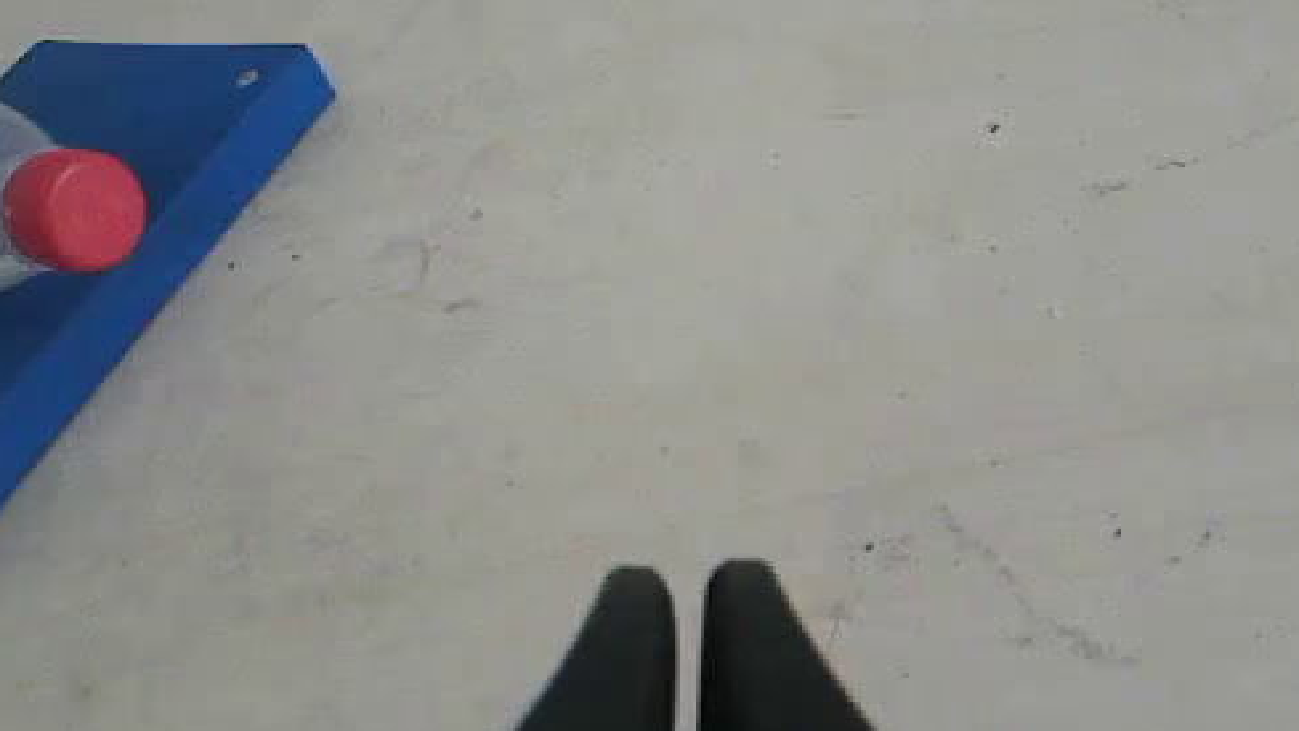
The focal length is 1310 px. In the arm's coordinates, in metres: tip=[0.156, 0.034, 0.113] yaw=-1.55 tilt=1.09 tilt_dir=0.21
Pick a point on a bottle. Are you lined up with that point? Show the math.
Bottle: at (6, 208)
Going straight down, the gripper lands: below the picture
Offset right in the picture: about -0.209 m
Offset up in the picture: about 0.185 m
Picture right, in the arm's axes = (cos(yaw), sin(yaw)) = (cos(-1.55), sin(-1.55)) = (0.021, -1.000)
Picture up, in the arm's axes = (-sin(yaw), cos(yaw)) = (1.000, 0.021)
Move = offset right * picture right + offset up * picture up = -0.209 * (0.021, -1.000) + 0.185 * (1.000, 0.021) = (0.181, 0.213) m
Target = tip + move = (0.156, 0.034) + (0.181, 0.213) = (0.337, 0.247) m
Distance to move = sqrt(0.181^2 + 0.213^2) = 0.280 m
Lined up (within 0.02 m)? 0.280 >= 0.02, so no
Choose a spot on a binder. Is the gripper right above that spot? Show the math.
Binder: at (46, 349)
Going straight down, the gripper lands: below the picture
Offset right in the picture: about -0.224 m
Offset up in the picture: about 0.174 m
Picture right, in the arm's axes = (cos(yaw), sin(yaw)) = (cos(-1.55), sin(-1.55)) = (0.021, -1.000)
Picture up, in the arm's axes = (-sin(yaw), cos(yaw)) = (1.000, 0.021)
Move = offset right * picture right + offset up * picture up = -0.224 * (0.021, -1.000) + 0.174 * (1.000, 0.021) = (0.169, 0.228) m
Target = tip + move = (0.156, 0.034) + (0.169, 0.228) = (0.325, 0.262) m
Distance to move = sqrt(0.169^2 + 0.228^2) = 0.284 m
Lined up (within 0.02 m)? 0.284 >= 0.02, so no
